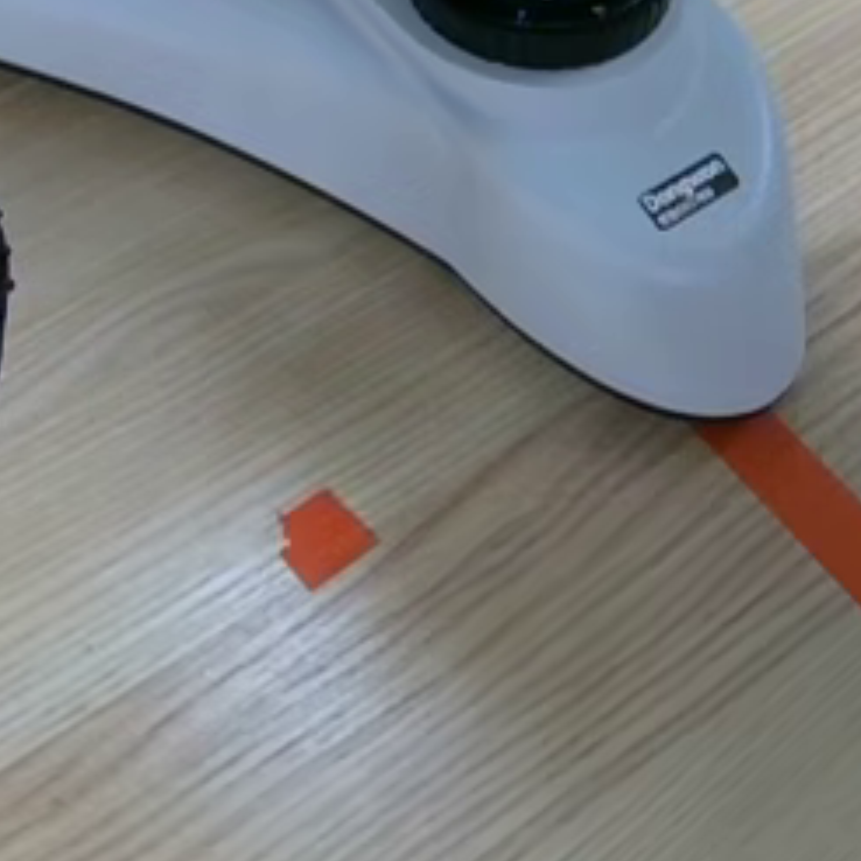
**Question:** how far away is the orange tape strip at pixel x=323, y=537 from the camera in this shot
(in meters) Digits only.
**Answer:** 0.324

